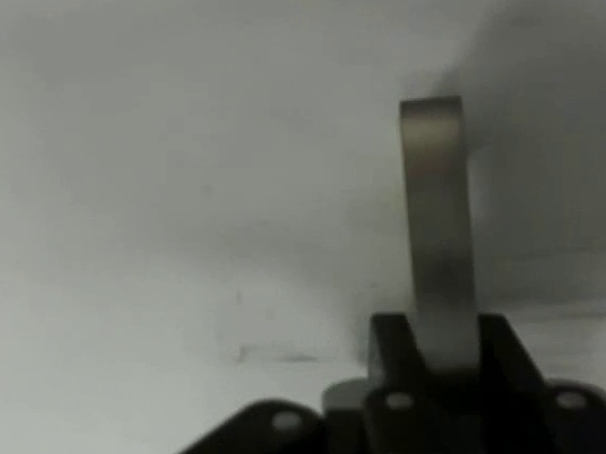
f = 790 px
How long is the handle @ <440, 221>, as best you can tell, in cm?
Looks like 5.1 centimetres.
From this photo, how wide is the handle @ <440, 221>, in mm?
It measures about 12 millimetres.
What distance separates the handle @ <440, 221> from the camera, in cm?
14.9 centimetres, roughly.
